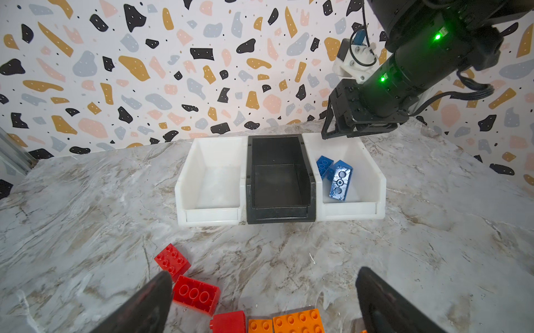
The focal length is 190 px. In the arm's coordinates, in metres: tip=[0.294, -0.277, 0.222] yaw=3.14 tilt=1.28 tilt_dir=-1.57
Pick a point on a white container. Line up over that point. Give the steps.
White container: at (210, 184)
Spot straight below the gripper: below the image
Error right in the image ≈ -0.117 m
Error up in the image ≈ 0.267 m
Image right, in the arm's axes = (cos(yaw), sin(yaw)) = (cos(3.14), sin(3.14)) = (-1.000, 0.002)
Image up, in the arm's axes = (-sin(yaw), cos(yaw)) = (-0.002, -1.000)
Move = error right * image right + error up * image up = -0.117 * (-1.000, 0.002) + 0.267 * (-0.002, -1.000) = (0.116, -0.267) m
Target = tip + move = (0.294, -0.277) + (0.116, -0.267) = (0.410, -0.544) m
Length of the move = sqrt(0.116^2 + (-0.267)^2) = 0.291 m
Lined up already (within 0.02 m)? 0.291 >= 0.02, so no
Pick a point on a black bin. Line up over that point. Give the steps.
Black bin: at (280, 181)
Spot straight below the gripper: below the image
Error right in the image ≈ 0.044 m
Error up in the image ≈ 0.268 m
Image right, in the arm's axes = (cos(yaw), sin(yaw)) = (cos(3.14), sin(3.14)) = (-1.000, 0.002)
Image up, in the arm's axes = (-sin(yaw), cos(yaw)) = (-0.002, -1.000)
Move = error right * image right + error up * image up = 0.044 * (-1.000, 0.002) + 0.268 * (-0.002, -1.000) = (-0.045, -0.268) m
Target = tip + move = (0.294, -0.277) + (-0.045, -0.268) = (0.249, -0.545) m
Length of the move = sqrt((-0.045)^2 + (-0.268)^2) = 0.272 m
Lined up already (within 0.02 m)? 0.272 >= 0.02, so no
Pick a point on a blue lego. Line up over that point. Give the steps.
Blue lego: at (325, 162)
Spot straight below the gripper: below the image
Error right in the image ≈ 0.150 m
Error up in the image ≈ 0.300 m
Image right, in the arm's axes = (cos(yaw), sin(yaw)) = (cos(3.14), sin(3.14)) = (-1.000, 0.002)
Image up, in the arm's axes = (-sin(yaw), cos(yaw)) = (-0.002, -1.000)
Move = error right * image right + error up * image up = 0.150 * (-1.000, 0.002) + 0.300 * (-0.002, -1.000) = (-0.151, -0.300) m
Target = tip + move = (0.294, -0.277) + (-0.151, -0.300) = (0.143, -0.577) m
Length of the move = sqrt((-0.151)^2 + (-0.300)^2) = 0.336 m
Lined up already (within 0.02 m)? 0.336 >= 0.02, so no
